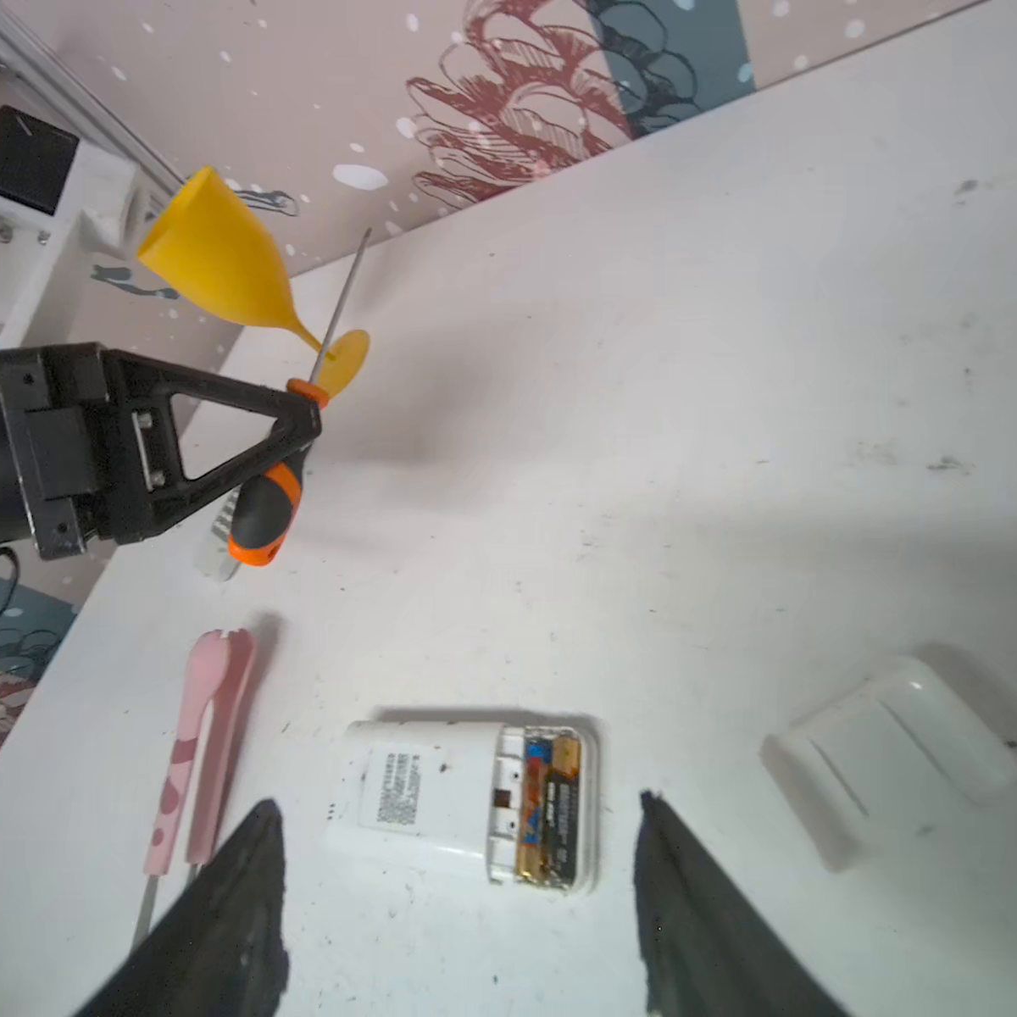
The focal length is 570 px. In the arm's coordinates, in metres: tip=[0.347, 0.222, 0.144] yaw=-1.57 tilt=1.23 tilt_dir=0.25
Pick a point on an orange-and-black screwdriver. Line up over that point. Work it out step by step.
Orange-and-black screwdriver: pixel (269, 496)
Spot straight below the gripper: (695, 906)
Error right in the picture ≈ -0.115 m
Error up in the picture ≈ 0.137 m
Picture right, in the arm's axes = (cos(yaw), sin(yaw)) = (cos(-1.57), sin(-1.57)) = (0.001, -1.000)
Picture up, in the arm's axes = (-sin(yaw), cos(yaw)) = (1.000, 0.001)
Move = error right × picture right + error up × picture up = -0.115 × (0.001, -1.000) + 0.137 × (1.000, 0.001) = (0.137, 0.115) m
Goal = tip + move = (0.347, 0.222) + (0.137, 0.115) = (0.484, 0.337) m
Distance to move = √(0.137² + 0.115²) = 0.179 m
Lined up to begin with (within 0.02 m)? 0.179 ≥ 0.02, so no
